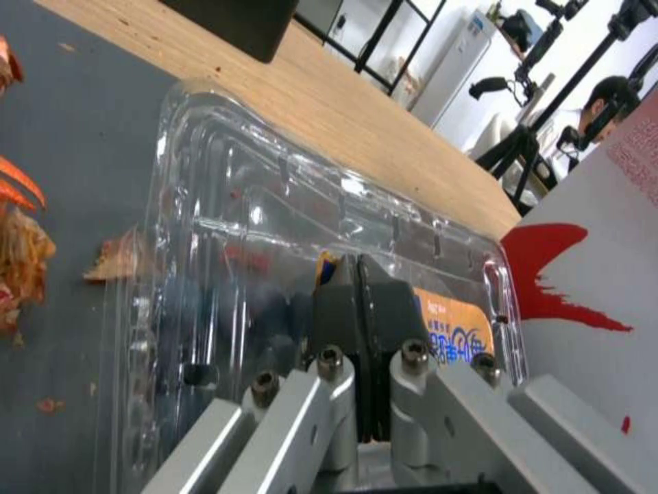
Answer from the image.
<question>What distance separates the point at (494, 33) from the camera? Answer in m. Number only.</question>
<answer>2.454</answer>
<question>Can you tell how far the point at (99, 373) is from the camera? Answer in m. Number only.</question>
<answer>0.112</answer>
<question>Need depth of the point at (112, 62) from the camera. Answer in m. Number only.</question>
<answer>0.198</answer>
